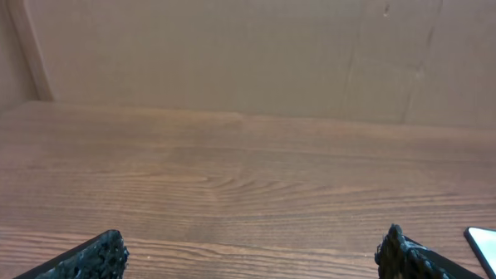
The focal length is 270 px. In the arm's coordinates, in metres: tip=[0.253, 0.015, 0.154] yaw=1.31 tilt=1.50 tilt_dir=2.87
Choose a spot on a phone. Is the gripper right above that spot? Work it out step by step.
Phone: pixel (495, 245)
Spot straight below the gripper: below the picture
Error right in the picture ≈ 0.282 m
Error up in the picture ≈ 0.144 m
Picture right, in the arm's axes = (cos(yaw), sin(yaw)) = (cos(1.31), sin(1.31)) = (0.258, 0.966)
Picture up, in the arm's axes = (-sin(yaw), cos(yaw)) = (-0.966, 0.258)
Move = error right × picture right + error up × picture up = 0.282 × (0.258, 0.966) + 0.144 × (-0.966, 0.258) = (-0.066, 0.310) m
Target = tip + move = (0.253, 0.015) + (-0.066, 0.310) = (0.187, 0.325) m
Length of the move = √((-0.066)² + 0.310²) = 0.317 m
Lined up (within 0.02 m)? 0.317 ≥ 0.02, so no
